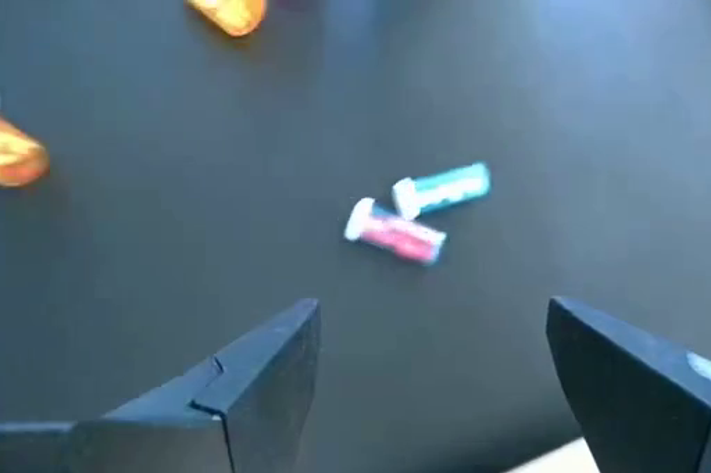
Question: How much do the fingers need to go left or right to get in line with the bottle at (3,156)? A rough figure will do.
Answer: 28 centimetres to the left

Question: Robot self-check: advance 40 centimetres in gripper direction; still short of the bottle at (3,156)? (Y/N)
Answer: N

